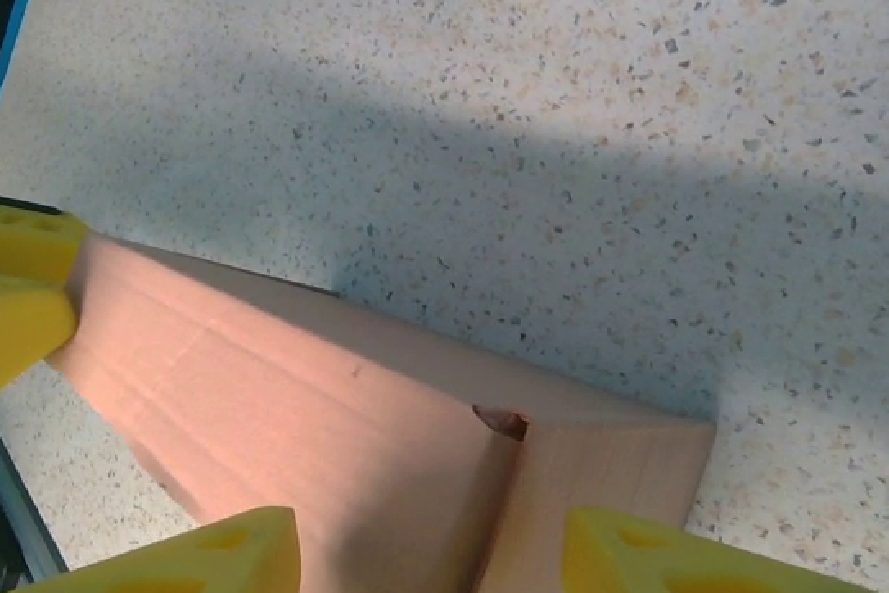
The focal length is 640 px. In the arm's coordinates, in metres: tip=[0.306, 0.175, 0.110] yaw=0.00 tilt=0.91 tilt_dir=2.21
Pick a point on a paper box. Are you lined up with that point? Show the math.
Paper box: at (429, 457)
Where the gripper would land if lowered straight down: (429, 538)
Offset right in the picture ~ 0.001 m
Offset up in the picture ~ 0.012 m
Picture right, in the arm's axes = (cos(yaw), sin(yaw)) = (cos(0.00), sin(0.00)) = (1.000, 0.000)
Picture up, in the arm's axes = (-sin(yaw), cos(yaw)) = (0.000, 1.000)
Move = offset right * picture right + offset up * picture up = 0.001 * (1.000, 0.000) + 0.012 * (0.000, 1.000) = (0.001, 0.012) m
Target = tip + move = (0.306, 0.175) + (0.001, 0.012) = (0.307, 0.187) m
Distance to move = sqrt(0.001**2 + 0.012**2) = 0.012 m
Lined up (within 0.02 m)? 0.012 < 0.02, so yes
